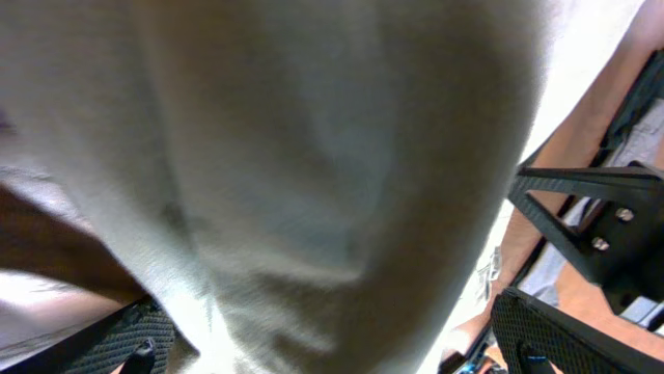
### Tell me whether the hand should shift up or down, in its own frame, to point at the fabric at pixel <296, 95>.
up

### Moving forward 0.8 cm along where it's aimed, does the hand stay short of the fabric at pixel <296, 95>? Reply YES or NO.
YES

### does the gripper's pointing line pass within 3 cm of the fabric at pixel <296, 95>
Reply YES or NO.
NO

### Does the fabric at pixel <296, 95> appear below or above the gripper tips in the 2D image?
above

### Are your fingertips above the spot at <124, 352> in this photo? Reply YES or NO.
YES

